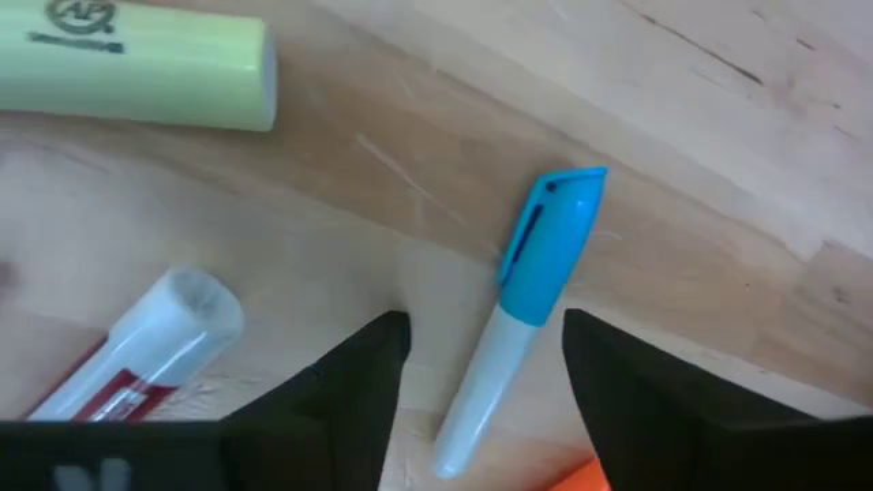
> Across and up/down, how far is the blue-capped marker from where the TCP is pointing, in centimeters? Tell me briefly.
1.5 centimeters to the right and 3.0 centimeters up to line up with the blue-capped marker.
> depth from camera for the blue-capped marker
(in centimeters) Tell me briefly.
Around 9.2 centimeters.
